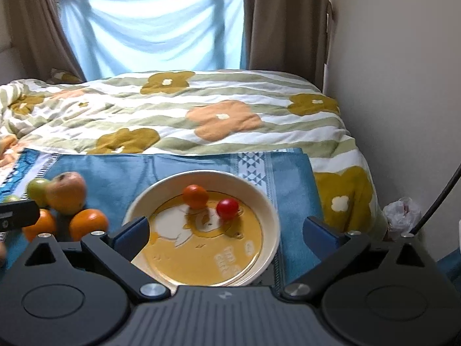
Out of the red tomato at (227, 208) and the blue cloth at (181, 23), closest to the camera is the red tomato.
The red tomato at (227, 208) is approximately 0.03 m in width.
Measured from the camera, the bowl is 0.38 m away.
